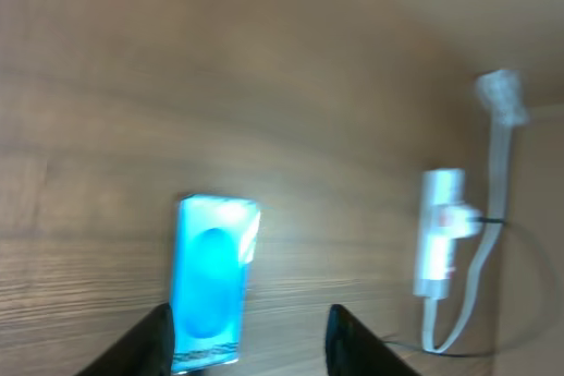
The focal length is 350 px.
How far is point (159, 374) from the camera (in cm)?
8.2
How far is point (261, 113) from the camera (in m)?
0.34
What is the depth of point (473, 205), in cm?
67.5
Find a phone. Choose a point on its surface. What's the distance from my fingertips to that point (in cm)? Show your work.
Where the fingertips would meet: pixel (253, 322), depth: about 9.5 cm
Phone: pixel (218, 219), depth: about 30.3 cm
Forward = object depth - fingertip depth = 30.3 - 9.5 = 20.8 cm
Right of the fingertips: about -3.2 cm
Down from the fingertips: about -1.5 cm
Distance = sqrt(forward^2 + right^2 + down^2) = sqrt(20.8^2 + (-3.2)^2 + (-1.5)^2) = 21.1 cm
